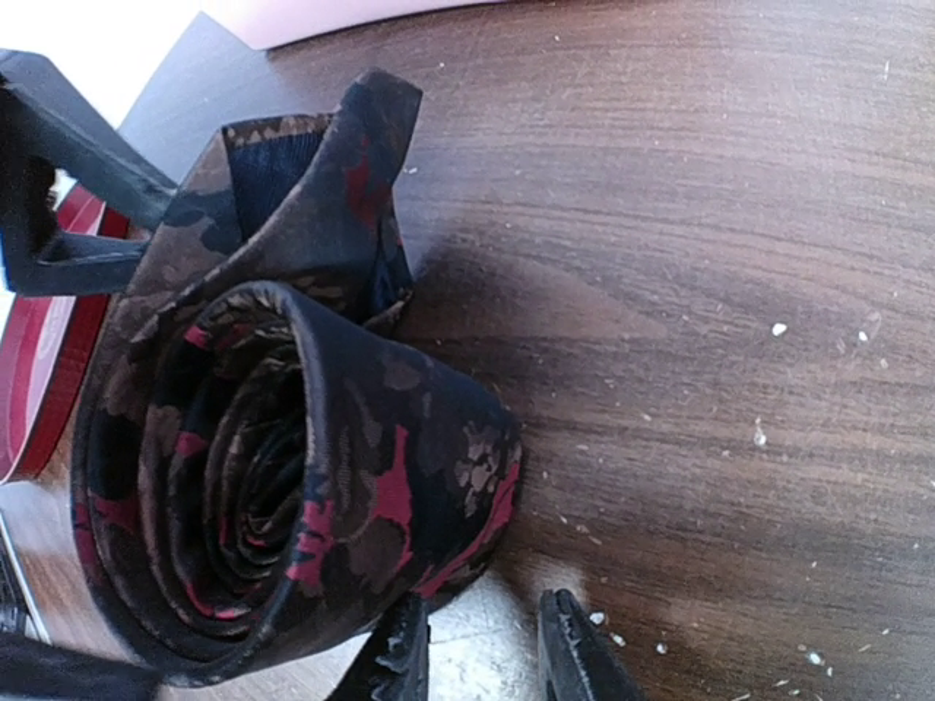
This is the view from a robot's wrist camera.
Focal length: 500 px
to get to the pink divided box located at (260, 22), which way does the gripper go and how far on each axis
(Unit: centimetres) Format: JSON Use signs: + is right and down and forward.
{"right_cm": -13.4, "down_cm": -17.6, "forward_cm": 23.9}
